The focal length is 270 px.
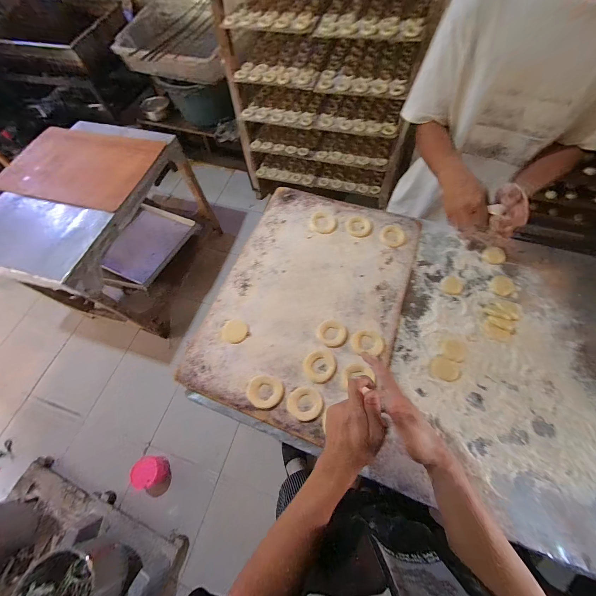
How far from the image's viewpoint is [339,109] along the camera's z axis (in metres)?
1.497

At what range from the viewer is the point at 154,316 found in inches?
60.52

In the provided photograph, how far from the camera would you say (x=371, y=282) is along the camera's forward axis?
64.7 centimetres

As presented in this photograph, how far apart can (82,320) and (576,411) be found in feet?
7.489

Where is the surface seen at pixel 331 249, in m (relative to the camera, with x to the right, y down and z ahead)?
(0.086, -0.127, 0.690)

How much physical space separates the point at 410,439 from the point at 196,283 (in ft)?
5.157

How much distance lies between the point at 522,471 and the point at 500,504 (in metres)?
0.071

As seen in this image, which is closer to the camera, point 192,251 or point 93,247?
point 93,247

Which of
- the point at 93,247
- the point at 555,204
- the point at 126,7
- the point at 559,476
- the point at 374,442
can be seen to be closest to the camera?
the point at 374,442

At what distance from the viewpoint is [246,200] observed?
200.8 centimetres

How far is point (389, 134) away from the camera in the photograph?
131.7cm

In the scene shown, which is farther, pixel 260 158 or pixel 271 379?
pixel 260 158

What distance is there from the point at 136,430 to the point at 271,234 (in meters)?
1.567

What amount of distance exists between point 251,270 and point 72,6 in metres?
2.480

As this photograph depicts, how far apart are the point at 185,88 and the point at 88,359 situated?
1733 mm

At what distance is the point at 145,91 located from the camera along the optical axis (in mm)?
1954

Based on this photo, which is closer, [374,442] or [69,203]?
[374,442]

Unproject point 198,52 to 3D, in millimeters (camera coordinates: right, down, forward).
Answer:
(-647, -1601, 1735)

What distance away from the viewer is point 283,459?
4.228 ft

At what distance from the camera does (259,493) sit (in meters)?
1.257

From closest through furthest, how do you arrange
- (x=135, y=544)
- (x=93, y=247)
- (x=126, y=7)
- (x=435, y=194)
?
(x=435, y=194) < (x=93, y=247) < (x=135, y=544) < (x=126, y=7)

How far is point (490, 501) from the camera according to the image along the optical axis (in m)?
0.451

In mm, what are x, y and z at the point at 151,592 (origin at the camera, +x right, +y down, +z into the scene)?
(-556, 1119, 1012)
